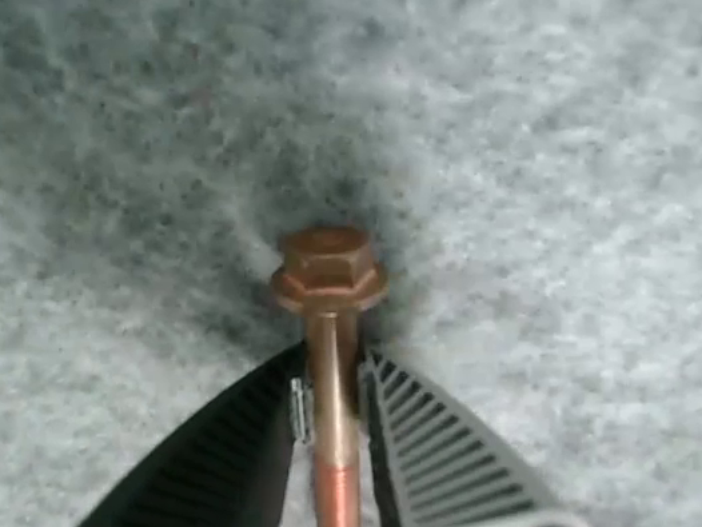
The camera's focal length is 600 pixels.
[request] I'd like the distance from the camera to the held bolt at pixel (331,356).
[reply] Around 10.6 cm
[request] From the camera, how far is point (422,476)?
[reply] Around 8.7 cm
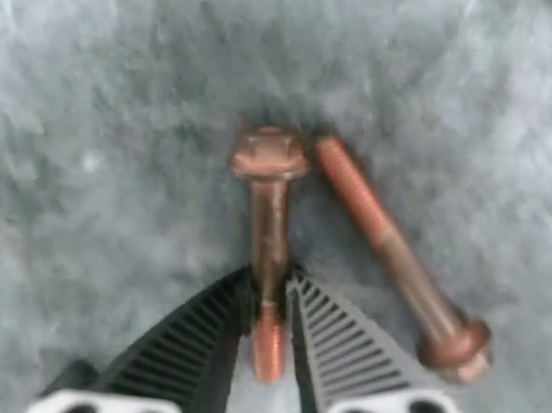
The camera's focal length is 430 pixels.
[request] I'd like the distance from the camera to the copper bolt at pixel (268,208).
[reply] Around 10.1 cm
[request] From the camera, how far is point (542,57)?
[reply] Around 9.4 cm
